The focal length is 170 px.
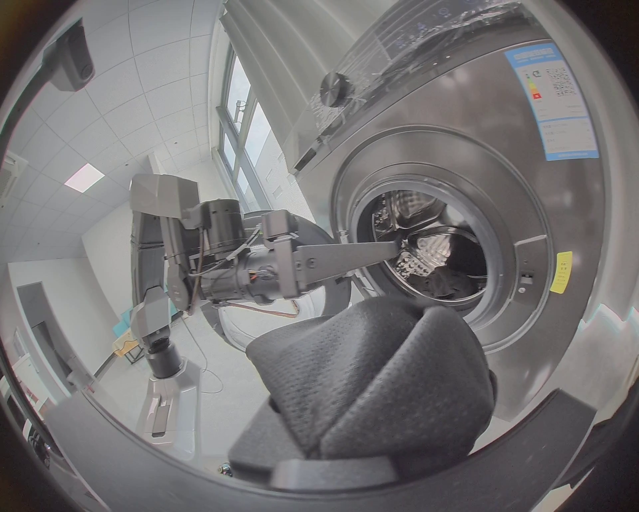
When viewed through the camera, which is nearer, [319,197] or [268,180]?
[319,197]

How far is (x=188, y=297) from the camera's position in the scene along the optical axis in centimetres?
18.5

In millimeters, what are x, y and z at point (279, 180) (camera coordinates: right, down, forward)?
(-514, -944, 2044)

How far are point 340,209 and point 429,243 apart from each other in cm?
38.5

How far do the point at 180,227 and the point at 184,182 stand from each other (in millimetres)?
67

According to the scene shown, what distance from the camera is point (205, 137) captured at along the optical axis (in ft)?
8.155

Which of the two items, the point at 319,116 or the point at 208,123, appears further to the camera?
the point at 208,123

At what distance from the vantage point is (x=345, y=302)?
475mm

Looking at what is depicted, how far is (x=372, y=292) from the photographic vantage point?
0.470m

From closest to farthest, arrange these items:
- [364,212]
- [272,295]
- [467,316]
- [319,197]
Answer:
[272,295] → [467,316] → [364,212] → [319,197]

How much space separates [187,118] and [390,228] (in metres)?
3.332

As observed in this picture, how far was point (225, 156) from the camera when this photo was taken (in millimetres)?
2992

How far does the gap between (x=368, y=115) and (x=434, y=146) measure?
0.334ft

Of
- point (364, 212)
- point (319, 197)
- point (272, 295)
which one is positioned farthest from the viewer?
point (319, 197)

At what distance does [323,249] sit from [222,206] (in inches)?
5.18

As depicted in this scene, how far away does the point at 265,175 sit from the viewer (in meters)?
2.247

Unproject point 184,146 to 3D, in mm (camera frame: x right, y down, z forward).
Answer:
(-2493, -2008, 2339)

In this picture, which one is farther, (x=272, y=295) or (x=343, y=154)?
(x=343, y=154)

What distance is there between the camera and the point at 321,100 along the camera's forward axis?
0.757ft

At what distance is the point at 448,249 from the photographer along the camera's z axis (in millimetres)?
503

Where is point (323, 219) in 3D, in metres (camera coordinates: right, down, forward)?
(0.010, -0.103, 0.477)

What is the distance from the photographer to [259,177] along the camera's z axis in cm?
244.6

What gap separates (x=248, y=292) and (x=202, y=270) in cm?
6.9
